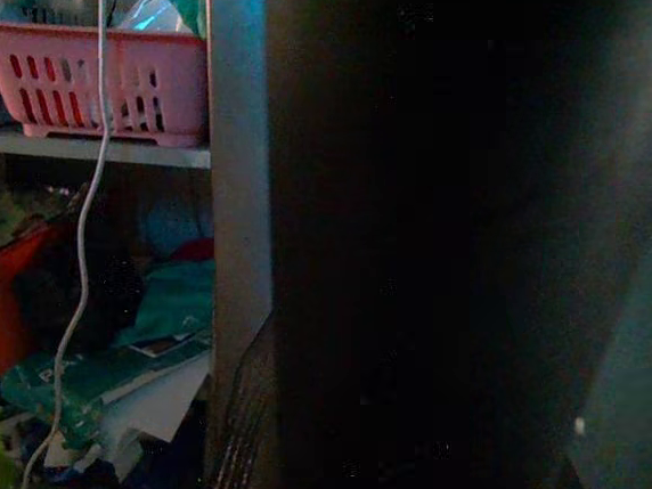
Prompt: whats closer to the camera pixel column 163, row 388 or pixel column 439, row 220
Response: Pixel column 439, row 220.

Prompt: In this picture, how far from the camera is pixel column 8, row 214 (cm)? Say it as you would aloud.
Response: Seventy centimetres.

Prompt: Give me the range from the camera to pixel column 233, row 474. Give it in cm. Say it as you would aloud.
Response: Six centimetres.

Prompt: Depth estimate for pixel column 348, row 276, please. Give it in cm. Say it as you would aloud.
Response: Seven centimetres.

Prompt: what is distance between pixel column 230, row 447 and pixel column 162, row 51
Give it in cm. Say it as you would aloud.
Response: Forty-nine centimetres.

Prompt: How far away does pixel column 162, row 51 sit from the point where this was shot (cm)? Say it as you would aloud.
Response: Forty-seven centimetres.

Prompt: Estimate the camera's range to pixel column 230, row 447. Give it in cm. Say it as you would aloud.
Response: Six centimetres.

